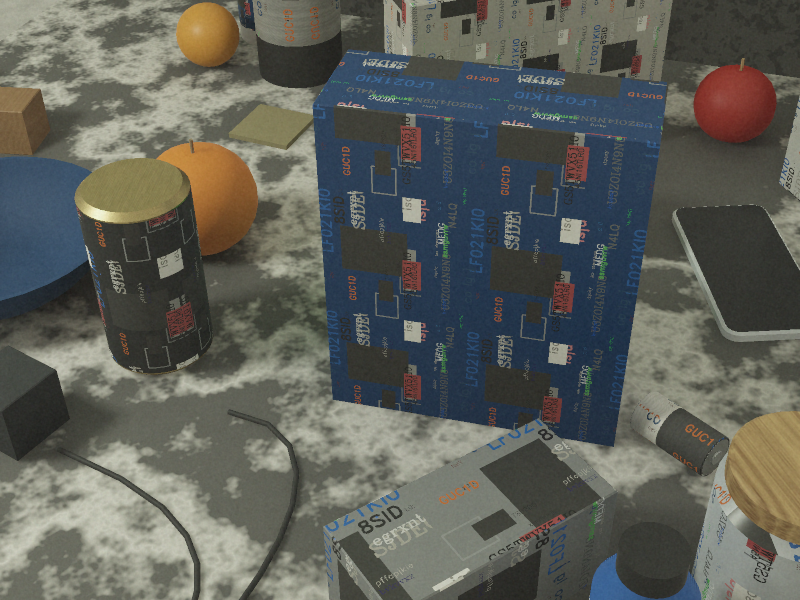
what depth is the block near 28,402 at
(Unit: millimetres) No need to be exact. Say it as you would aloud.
six hundred twenty-nine millimetres
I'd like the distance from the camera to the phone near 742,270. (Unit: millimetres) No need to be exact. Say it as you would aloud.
seven hundred fifty-seven millimetres
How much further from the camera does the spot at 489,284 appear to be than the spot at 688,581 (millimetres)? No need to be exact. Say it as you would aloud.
one hundred nineteen millimetres
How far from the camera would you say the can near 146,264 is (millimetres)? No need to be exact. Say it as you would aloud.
six hundred thirty-seven millimetres
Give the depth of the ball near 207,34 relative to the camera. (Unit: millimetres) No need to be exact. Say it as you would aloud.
nine hundred eighty-two millimetres
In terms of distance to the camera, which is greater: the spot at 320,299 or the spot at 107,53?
the spot at 107,53
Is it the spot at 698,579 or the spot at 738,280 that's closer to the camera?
the spot at 698,579
